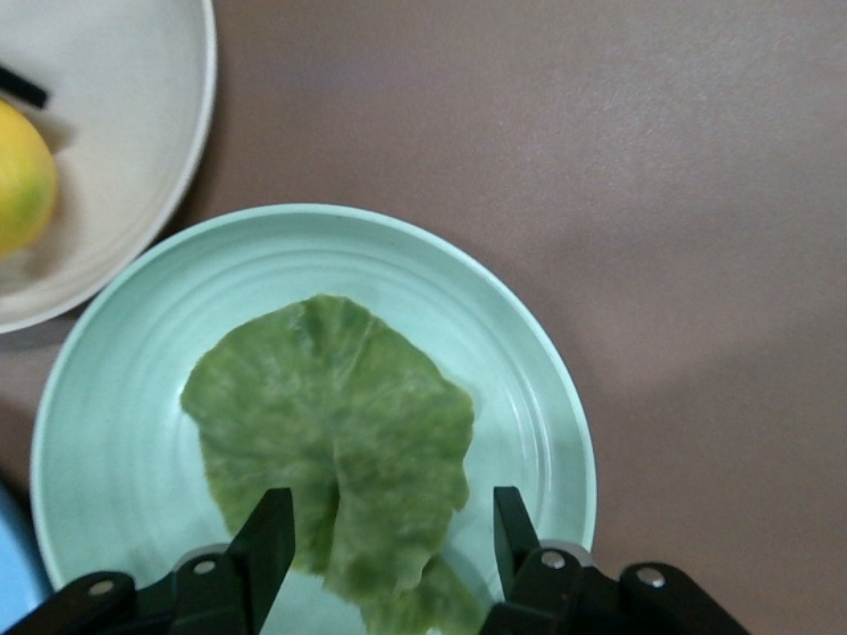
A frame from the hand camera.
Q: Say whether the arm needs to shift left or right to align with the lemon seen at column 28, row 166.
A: left
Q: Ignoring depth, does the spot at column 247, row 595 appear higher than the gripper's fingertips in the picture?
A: Nope.
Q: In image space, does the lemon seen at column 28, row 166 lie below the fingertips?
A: Nope.
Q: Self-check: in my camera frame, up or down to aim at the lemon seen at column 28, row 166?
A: up
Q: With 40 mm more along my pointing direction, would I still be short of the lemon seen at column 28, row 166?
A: Nope.
